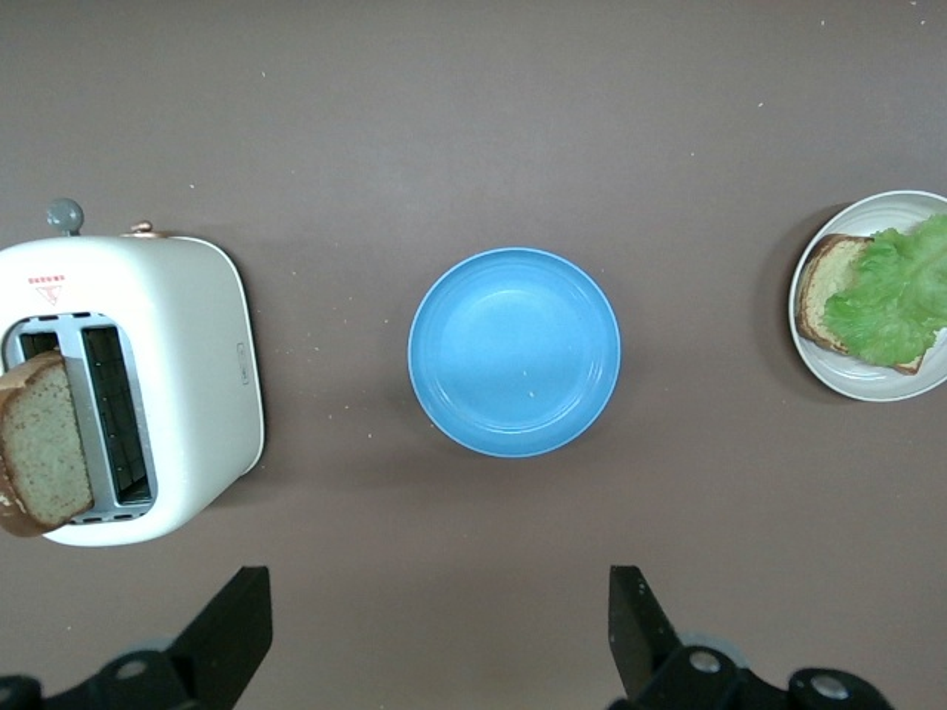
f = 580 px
Determine whether the blue plate at pixel (514,343) is narrower than 10 centimetres.
(A) Yes (B) No
(B)
What depth would a depth sensor at the camera report for the toaster at pixel (142,311)?
(A) 74 centimetres (B) 39 centimetres
(B)
Find the depth of the blue plate at pixel (514,343).
(A) 55 centimetres (B) 92 centimetres
(A)
